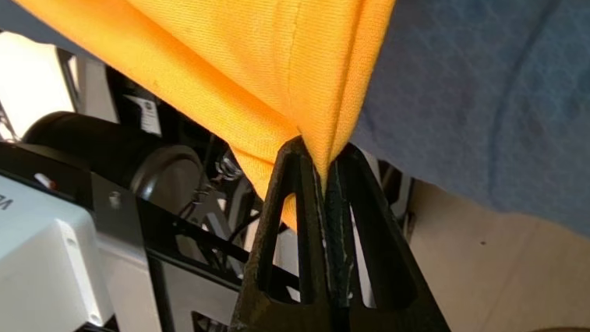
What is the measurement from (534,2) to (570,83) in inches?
1.06

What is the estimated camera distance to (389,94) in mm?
179

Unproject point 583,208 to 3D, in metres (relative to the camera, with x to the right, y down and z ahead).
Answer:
(0.100, 0.015, 0.178)

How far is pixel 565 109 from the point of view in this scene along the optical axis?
0.494 feet

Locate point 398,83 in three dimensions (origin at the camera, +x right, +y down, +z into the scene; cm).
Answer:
(3.5, -2.8, 17.2)

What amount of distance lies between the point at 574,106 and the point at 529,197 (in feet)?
0.156

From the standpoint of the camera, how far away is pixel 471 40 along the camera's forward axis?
5.78 inches

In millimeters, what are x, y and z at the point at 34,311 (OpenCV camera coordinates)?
(-212, 119, 402)

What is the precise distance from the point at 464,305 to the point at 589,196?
969 millimetres

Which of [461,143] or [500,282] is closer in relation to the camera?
[461,143]

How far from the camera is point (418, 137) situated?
0.627ft

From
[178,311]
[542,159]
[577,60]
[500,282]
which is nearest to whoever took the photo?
[577,60]

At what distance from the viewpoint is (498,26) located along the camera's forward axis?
0.141m

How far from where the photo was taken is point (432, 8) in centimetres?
14.5

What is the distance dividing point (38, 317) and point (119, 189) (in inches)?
4.88

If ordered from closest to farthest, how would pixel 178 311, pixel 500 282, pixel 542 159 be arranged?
pixel 542 159
pixel 178 311
pixel 500 282

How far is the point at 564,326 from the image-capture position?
0.969 metres

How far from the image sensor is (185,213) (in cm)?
40.1

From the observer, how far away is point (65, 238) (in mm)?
406

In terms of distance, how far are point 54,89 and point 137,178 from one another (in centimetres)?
82.8

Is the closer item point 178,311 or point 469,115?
point 469,115

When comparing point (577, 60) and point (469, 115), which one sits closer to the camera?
point (577, 60)

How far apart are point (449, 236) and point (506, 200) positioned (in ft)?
2.666
